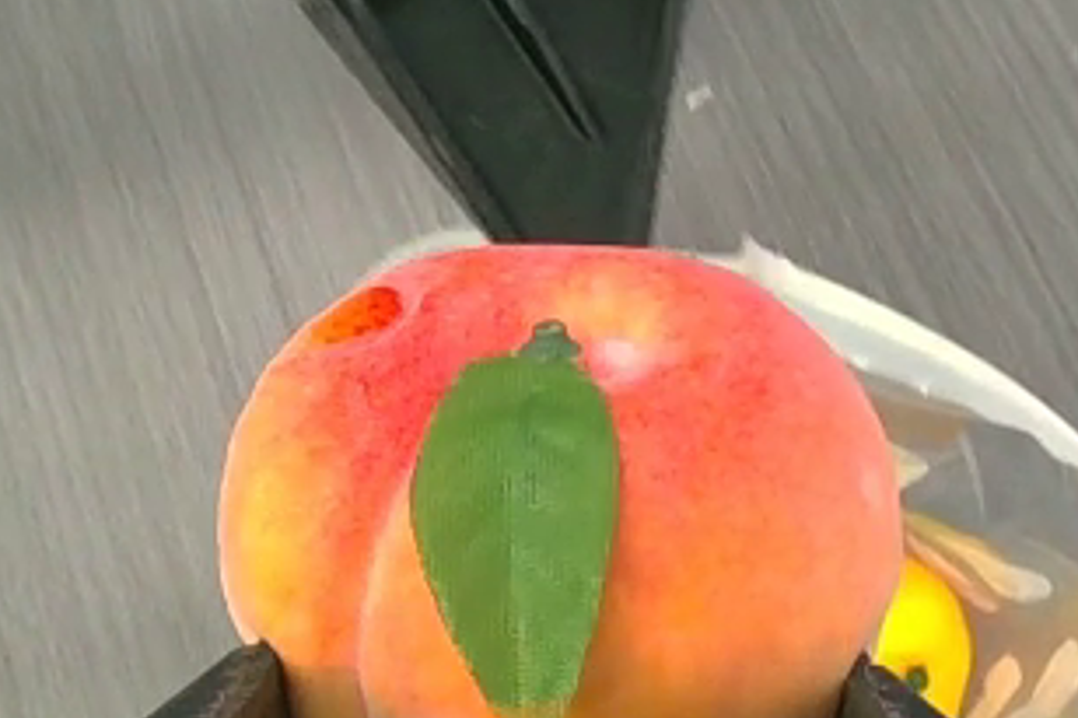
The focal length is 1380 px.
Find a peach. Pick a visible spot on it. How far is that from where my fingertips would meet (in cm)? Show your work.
Where the fingertips would meet: pixel (571, 689), depth ≈ 14.9 cm
Peach: pixel (757, 516), depth ≈ 12.6 cm
Forward = object depth - fingertip depth = 12.6 - 14.9 = -2.3 cm
Right of the fingertips ≈ 1.7 cm
Down from the fingertips ≈ -1.9 cm
Straight-line distance = sqrt(forward^2 + right^2 + down^2) = sqrt((-2.3)^2 + 1.7^2 + (-1.9)^2) = 3.4 cm
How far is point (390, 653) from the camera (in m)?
0.125
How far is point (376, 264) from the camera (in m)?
0.498
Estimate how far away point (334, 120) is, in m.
0.517
